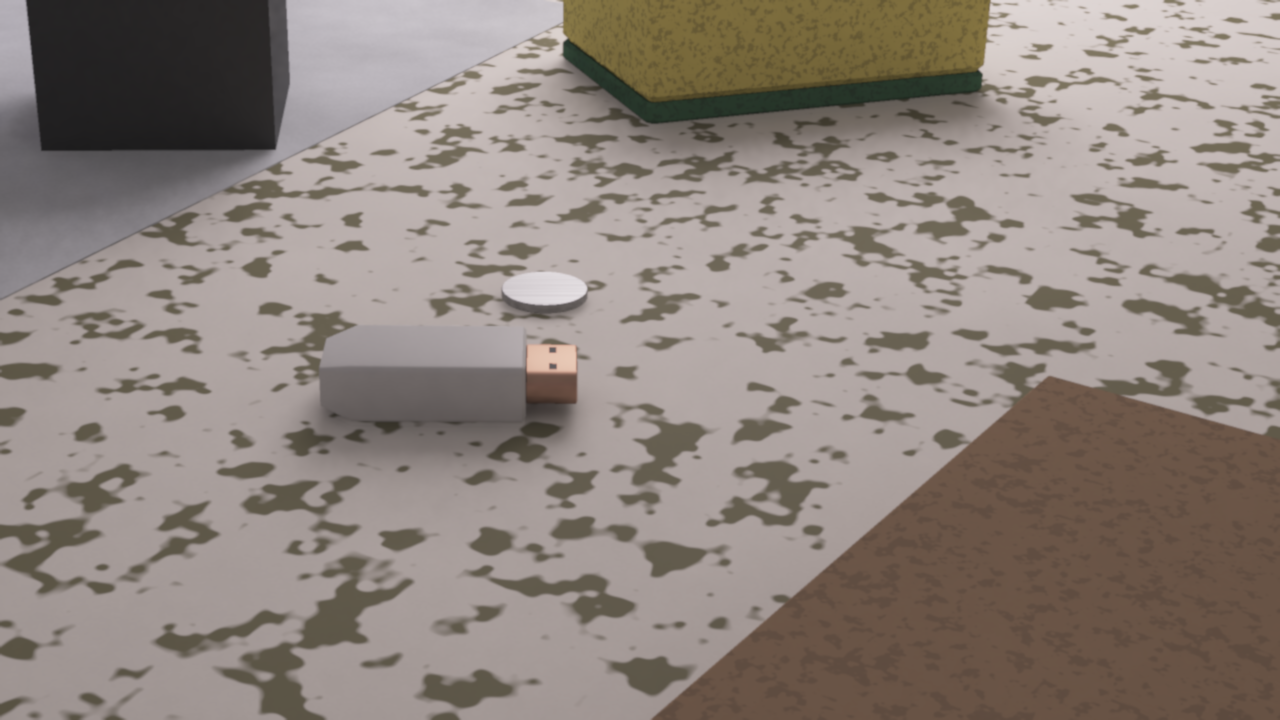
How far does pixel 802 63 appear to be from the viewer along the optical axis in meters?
0.547

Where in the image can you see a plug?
(443,373)

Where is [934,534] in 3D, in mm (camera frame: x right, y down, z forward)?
(44, 26, 294)

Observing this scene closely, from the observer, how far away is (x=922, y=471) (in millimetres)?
359

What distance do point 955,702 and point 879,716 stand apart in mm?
11

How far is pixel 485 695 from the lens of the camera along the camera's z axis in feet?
0.953

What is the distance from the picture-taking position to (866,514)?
344 mm

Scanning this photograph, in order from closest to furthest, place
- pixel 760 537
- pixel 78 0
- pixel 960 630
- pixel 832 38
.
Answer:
pixel 960 630, pixel 760 537, pixel 78 0, pixel 832 38

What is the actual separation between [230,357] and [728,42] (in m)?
0.197

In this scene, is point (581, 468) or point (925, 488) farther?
point (581, 468)

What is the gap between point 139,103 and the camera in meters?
0.499

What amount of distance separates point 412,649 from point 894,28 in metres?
0.307

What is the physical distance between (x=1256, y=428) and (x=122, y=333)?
0.227 meters

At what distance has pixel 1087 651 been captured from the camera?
0.266 meters

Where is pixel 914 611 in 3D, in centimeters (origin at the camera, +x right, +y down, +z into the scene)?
(3.8, 3.5, 27.4)

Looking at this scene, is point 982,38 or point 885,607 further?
point 982,38

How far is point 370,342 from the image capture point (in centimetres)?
37.5

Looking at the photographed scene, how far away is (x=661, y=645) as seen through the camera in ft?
0.998
